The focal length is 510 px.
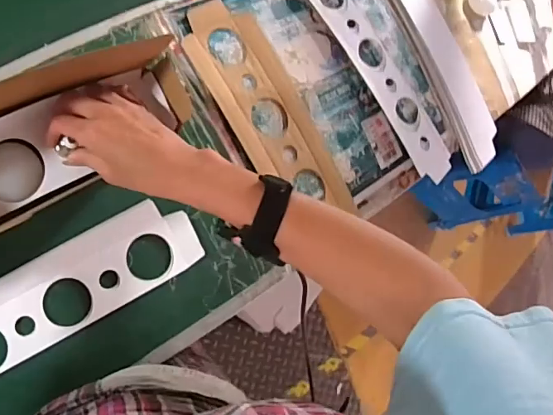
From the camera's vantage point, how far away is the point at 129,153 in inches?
15.70

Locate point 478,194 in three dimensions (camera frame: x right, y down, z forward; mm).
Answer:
(769, -64, 1818)

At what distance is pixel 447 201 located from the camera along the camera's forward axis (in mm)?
1658

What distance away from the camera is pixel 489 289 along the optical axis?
2.113 meters

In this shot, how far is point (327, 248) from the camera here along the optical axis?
0.379 m

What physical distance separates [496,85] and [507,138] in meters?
0.370

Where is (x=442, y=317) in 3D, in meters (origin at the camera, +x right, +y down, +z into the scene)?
(0.111, 0.066, 0.315)

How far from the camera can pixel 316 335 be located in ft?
5.230

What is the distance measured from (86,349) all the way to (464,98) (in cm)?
79.6

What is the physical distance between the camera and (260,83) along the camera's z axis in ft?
2.326

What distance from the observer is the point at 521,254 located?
2.288 m

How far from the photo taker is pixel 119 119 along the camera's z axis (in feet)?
1.307

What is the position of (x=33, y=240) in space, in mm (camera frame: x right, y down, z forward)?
(-273, 34, 529)

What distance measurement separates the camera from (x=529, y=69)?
1135mm
